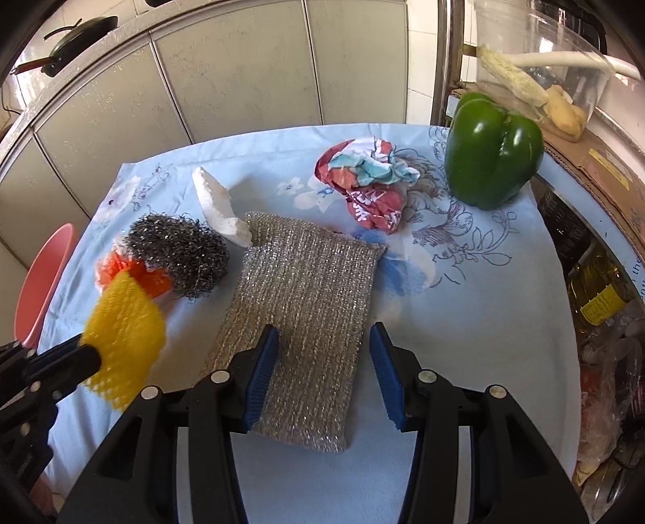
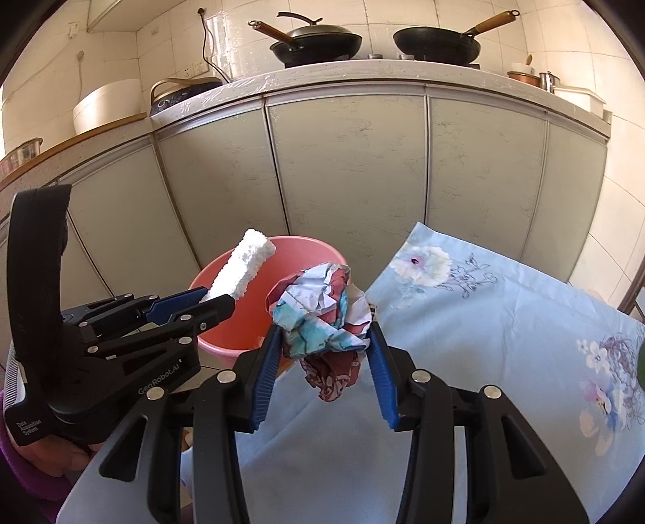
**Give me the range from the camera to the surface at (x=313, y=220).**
704 millimeters

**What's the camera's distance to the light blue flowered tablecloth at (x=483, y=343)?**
205 millimeters

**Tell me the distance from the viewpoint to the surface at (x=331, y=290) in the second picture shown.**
122 millimeters

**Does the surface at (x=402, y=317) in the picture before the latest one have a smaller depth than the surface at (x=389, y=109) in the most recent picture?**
yep

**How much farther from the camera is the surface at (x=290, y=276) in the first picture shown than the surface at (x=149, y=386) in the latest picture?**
63 millimeters

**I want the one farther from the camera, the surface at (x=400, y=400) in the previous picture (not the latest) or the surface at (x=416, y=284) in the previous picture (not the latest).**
the surface at (x=416, y=284) in the previous picture (not the latest)

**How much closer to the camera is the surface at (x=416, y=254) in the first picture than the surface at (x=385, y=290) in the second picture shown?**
128 millimeters

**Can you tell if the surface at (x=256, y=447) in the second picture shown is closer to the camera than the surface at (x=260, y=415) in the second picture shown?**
nope

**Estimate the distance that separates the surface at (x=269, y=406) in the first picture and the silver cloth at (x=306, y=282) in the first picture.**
68 millimeters

